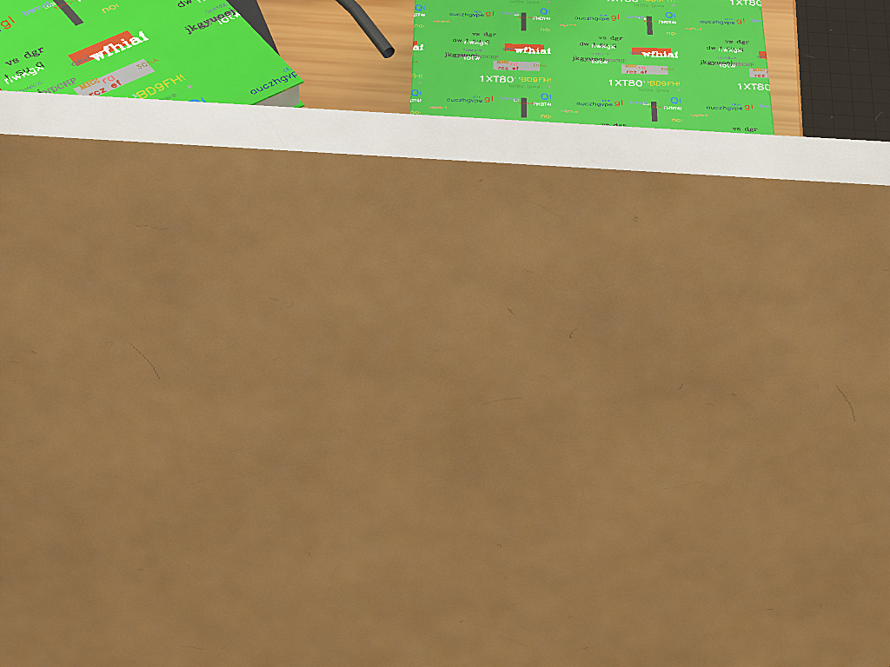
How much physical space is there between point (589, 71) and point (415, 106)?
0.092 m

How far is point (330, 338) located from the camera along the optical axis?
2.687ft

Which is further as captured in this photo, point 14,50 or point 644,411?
point 14,50

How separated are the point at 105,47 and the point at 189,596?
13.48 inches

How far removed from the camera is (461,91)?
119.0 centimetres

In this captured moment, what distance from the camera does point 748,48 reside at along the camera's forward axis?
3.992ft

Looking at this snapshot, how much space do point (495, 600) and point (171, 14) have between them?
1.316ft

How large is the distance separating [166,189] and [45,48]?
1.389ft

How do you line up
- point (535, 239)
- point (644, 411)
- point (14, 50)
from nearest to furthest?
point (535, 239), point (644, 411), point (14, 50)

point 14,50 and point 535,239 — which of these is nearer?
point 535,239

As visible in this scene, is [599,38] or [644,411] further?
[599,38]

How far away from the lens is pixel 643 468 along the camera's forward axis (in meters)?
0.862

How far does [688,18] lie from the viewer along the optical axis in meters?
1.231

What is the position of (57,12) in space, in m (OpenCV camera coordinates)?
(-0.193, -0.160, 1.186)

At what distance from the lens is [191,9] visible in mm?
1190

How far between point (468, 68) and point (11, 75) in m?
0.228

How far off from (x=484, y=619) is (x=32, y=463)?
0.190 m

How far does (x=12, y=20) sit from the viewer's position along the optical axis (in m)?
1.182

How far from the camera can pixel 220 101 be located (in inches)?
45.11

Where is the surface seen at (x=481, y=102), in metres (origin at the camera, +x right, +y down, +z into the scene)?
(0.018, -0.116, 1.186)

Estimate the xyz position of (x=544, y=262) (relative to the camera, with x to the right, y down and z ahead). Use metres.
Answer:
(0.033, -0.023, 0.784)

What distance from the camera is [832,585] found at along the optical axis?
908 mm

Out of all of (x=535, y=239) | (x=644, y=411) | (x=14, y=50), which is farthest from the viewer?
(x=14, y=50)
